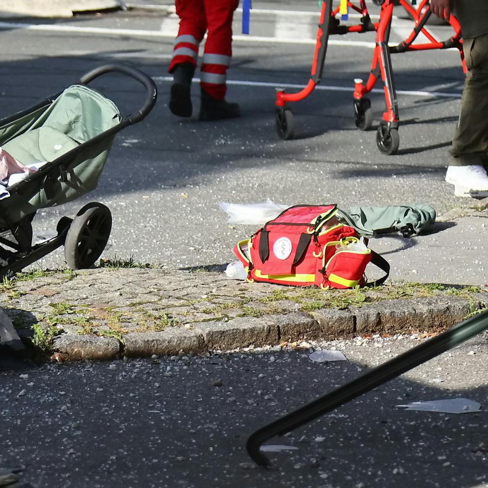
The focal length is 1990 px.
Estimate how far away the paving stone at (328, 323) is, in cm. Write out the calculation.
Opposite edges: (308, 313), (351, 313)
Real span ≈ 18.1 cm
Span in pixels = 351 - 308 = 43 px
Depth = focal length · real span / span in pixels = 1990 · 18.1 / 43 = 837.7 cm
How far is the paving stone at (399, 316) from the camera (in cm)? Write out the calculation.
Opposite edges: (380, 315), (418, 315)
Real span ≈ 16.2 cm
Span in pixels = 418 - 380 = 38 px
Depth = focal length · real span / span in pixels = 1990 · 16.2 / 38 = 848.4 cm
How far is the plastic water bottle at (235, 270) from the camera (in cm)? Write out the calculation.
Opposite edges: (224, 271), (246, 271)
Real span ≈ 10.8 cm
Span in pixels = 246 - 224 = 22 px
Depth = focal length · real span / span in pixels = 1990 · 10.8 / 22 = 976.9 cm
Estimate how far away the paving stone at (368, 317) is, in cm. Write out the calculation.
Opposite edges: (367, 305), (367, 334)
Real span ≈ 12.1 cm
Span in pixels = 334 - 305 = 29 px
Depth = focal length · real span / span in pixels = 1990 · 12.1 / 29 = 830.3 cm
